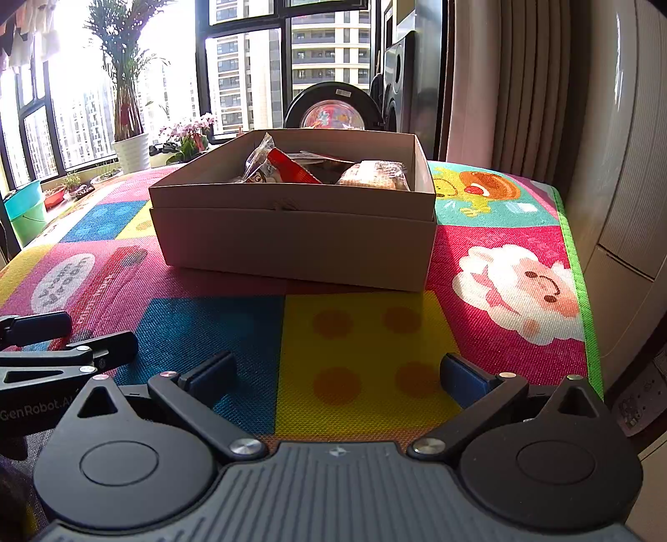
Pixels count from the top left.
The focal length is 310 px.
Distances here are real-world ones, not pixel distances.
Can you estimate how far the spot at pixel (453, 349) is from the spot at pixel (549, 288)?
about 11.4cm
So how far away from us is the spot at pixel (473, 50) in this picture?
about 41.3cm
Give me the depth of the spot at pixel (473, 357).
about 15.8cm
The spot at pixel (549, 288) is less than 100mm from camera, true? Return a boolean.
false
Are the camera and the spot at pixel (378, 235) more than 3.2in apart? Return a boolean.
true
